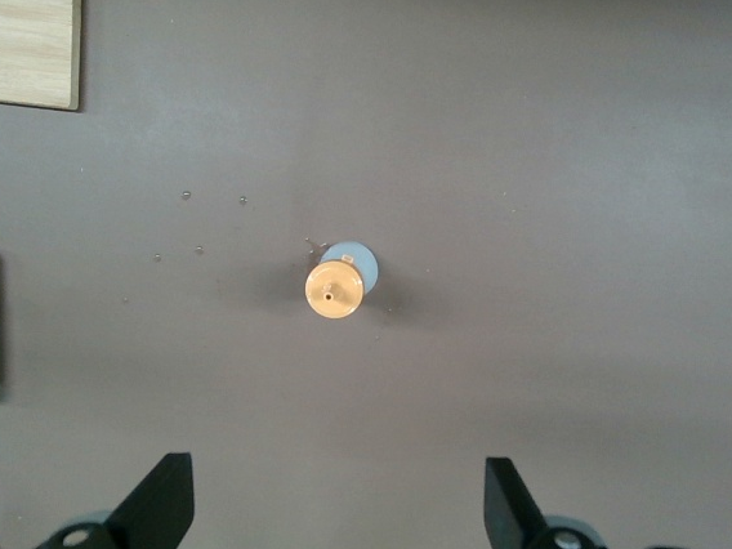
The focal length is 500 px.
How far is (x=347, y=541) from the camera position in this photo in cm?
65.9

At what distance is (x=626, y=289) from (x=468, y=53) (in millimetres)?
339

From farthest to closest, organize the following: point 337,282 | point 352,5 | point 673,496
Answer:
point 673,496 > point 352,5 > point 337,282

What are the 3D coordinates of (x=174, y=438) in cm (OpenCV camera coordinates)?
(-25.1, 21.6, 65.1)

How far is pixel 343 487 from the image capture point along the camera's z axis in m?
0.649

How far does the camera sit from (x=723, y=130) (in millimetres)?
571

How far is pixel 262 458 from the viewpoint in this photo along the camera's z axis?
2.129ft

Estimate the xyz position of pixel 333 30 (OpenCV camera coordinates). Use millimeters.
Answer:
(-38, -281, 578)

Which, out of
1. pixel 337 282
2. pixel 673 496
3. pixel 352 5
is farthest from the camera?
pixel 673 496

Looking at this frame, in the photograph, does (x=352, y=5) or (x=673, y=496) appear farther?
(x=673, y=496)

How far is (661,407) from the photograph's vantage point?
616 mm

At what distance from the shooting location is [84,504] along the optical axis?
0.668m

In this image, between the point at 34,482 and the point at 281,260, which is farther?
the point at 34,482

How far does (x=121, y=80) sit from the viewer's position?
59.7 cm

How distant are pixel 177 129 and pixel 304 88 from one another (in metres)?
0.161

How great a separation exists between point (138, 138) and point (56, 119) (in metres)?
0.102

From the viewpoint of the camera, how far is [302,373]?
63.2 cm

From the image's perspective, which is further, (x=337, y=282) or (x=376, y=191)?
(x=376, y=191)

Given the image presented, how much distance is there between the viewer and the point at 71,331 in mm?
639

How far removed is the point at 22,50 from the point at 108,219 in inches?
8.21

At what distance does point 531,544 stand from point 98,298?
0.644 metres

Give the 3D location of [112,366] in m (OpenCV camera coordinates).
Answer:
(-0.326, 0.119, 0.642)

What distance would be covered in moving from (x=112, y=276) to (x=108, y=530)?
0.575m
